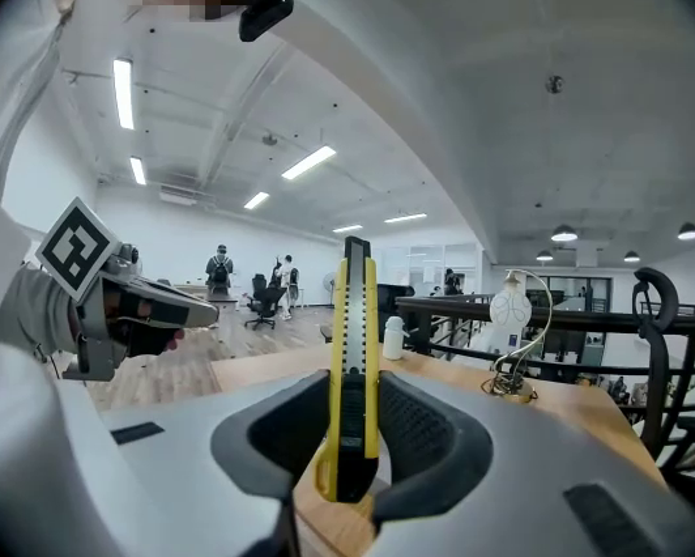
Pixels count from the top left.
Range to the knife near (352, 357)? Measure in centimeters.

about 10.8 centimeters

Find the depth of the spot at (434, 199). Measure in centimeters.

about 473.7 centimeters

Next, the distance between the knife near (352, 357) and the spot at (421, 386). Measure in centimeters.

about 4.2 centimeters

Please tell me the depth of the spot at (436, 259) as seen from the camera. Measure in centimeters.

about 504.2 centimeters

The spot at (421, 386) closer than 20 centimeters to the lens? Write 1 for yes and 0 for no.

1

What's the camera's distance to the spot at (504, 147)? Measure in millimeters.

about 2235 millimeters

